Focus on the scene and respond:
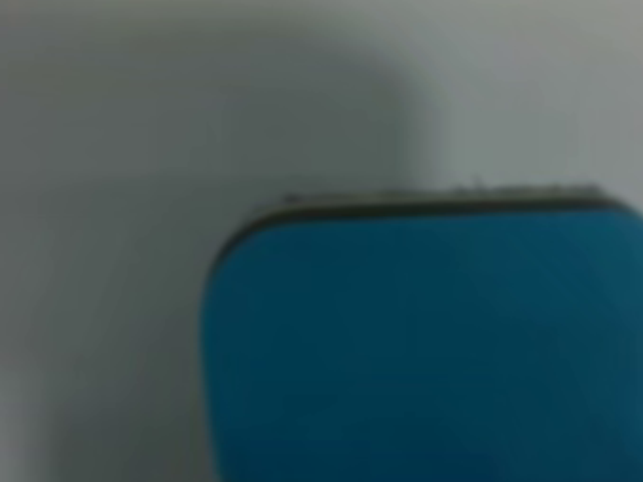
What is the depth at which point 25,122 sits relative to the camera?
0.487ft

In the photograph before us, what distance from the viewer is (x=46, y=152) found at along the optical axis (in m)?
0.149

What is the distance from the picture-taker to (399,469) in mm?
111

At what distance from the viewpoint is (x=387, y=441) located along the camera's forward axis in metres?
0.110

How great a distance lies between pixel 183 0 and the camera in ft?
0.482

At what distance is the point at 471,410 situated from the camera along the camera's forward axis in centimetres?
10.9

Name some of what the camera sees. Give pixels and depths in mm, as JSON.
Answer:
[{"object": "eraser", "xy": [452, 382], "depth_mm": 109}]

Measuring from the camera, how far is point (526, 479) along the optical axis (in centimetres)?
11.1

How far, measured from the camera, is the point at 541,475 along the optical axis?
11.1cm

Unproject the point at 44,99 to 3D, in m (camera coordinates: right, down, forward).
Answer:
(-0.035, -0.018, 0.148)
